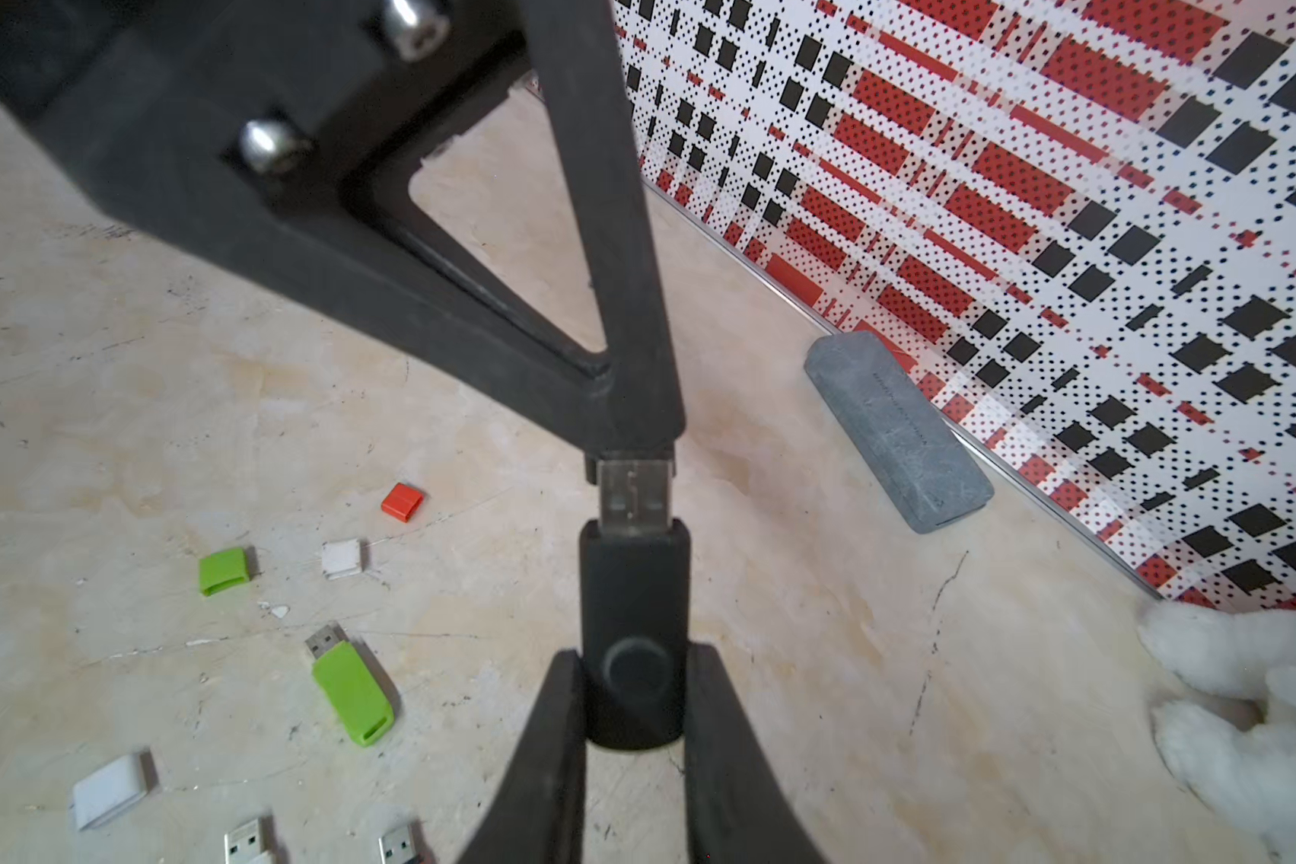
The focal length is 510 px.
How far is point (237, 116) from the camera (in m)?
0.055
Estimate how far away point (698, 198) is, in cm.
60.6
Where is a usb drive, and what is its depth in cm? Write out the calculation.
Location: (348, 684)
Edge pixels: (316, 632), (380, 737)
Size in the image = √((380 − 316)² + (737 − 632)²) = 123 px
Real size ≈ 5.7 cm
Depth = focal length × real size ÷ size in the image = 510 × 5.7 ÷ 123 = 23.6 cm
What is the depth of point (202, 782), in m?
0.211
